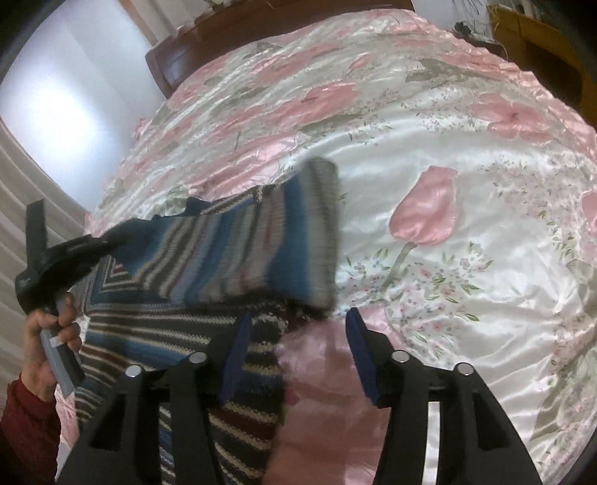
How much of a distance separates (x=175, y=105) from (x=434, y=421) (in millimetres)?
1341

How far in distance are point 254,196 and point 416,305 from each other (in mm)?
233

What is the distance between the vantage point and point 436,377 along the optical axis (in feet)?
0.212

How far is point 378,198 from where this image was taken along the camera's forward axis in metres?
0.203

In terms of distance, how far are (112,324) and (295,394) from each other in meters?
0.379

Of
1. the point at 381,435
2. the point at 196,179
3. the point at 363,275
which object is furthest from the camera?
the point at 196,179

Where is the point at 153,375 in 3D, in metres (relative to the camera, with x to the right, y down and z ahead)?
(-0.055, 0.046, 0.065)

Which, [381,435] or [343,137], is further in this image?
[343,137]

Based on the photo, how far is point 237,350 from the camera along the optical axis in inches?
3.43

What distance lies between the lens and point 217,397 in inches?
2.38

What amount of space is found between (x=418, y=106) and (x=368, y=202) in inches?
7.33

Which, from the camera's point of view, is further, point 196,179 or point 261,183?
point 196,179

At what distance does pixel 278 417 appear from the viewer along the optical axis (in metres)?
0.140

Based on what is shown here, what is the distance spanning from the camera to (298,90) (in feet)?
1.448

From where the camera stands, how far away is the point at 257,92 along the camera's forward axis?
0.545 meters

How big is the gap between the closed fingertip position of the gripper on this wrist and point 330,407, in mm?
71

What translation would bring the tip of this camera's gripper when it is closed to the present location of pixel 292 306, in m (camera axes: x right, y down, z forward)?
(-0.006, 0.006, 0.053)

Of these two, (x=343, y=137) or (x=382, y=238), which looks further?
(x=343, y=137)

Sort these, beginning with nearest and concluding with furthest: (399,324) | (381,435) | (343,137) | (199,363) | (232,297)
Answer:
(199,363) < (381,435) < (399,324) < (232,297) < (343,137)

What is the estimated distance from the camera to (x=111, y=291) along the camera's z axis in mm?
357

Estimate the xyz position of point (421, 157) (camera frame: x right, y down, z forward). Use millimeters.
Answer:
(129, -100, 198)

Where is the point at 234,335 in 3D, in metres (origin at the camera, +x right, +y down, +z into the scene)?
(-0.027, 0.035, 0.091)

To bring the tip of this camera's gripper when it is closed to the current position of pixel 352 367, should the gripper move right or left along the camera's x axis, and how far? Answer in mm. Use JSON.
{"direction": "right", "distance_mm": 36}

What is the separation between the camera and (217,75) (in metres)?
0.796

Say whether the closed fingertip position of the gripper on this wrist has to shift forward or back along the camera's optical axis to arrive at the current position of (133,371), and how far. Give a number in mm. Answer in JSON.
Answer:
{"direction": "back", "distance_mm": 70}

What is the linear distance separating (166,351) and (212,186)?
27.4 cm

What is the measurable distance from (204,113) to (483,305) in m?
0.889
